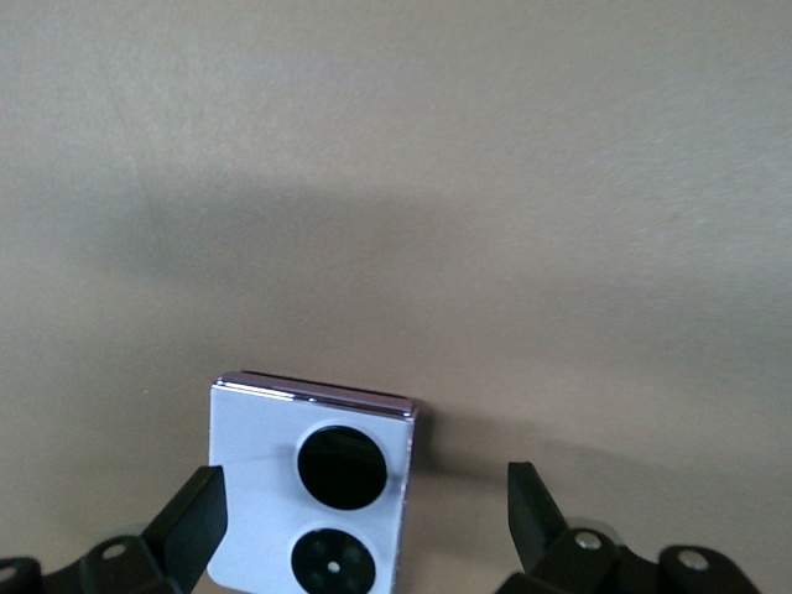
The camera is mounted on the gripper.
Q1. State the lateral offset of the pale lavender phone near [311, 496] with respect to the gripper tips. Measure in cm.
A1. 2.0 cm left.

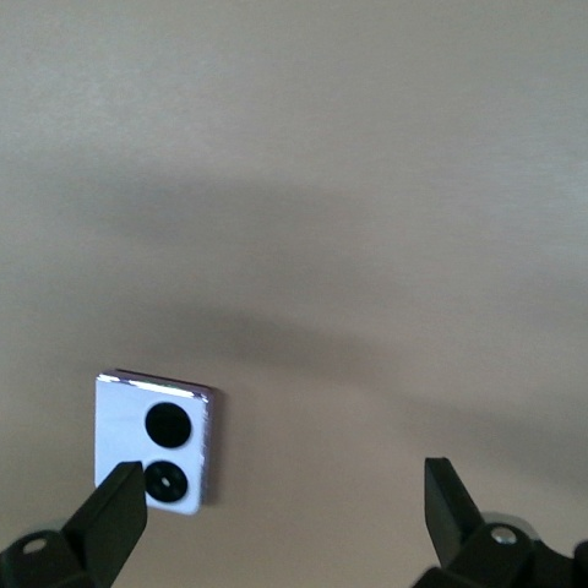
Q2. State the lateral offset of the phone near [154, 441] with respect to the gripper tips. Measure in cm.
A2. 8.9 cm left.

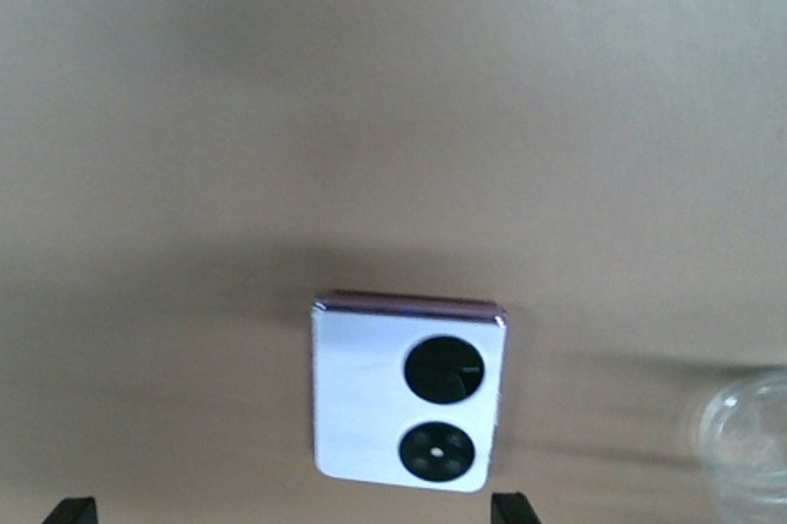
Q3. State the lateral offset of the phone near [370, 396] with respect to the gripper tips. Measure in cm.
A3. 2.5 cm right.

